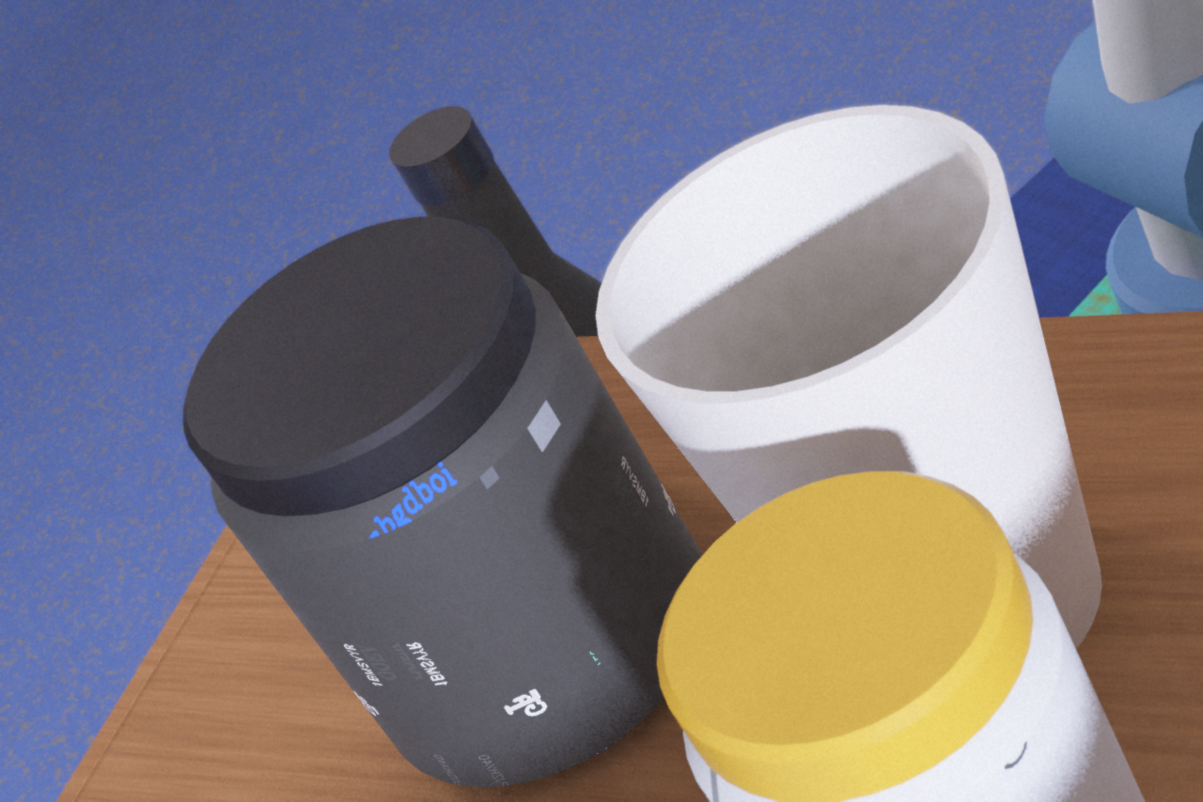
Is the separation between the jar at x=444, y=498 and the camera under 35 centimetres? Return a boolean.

False

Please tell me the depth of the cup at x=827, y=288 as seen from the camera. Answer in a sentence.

The cup at x=827, y=288 lies at roughly 50.4 centimetres from the camera.

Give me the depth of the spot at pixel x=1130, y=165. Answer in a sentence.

The distance between the lens and the spot at pixel x=1130, y=165 is 92.3 centimetres.

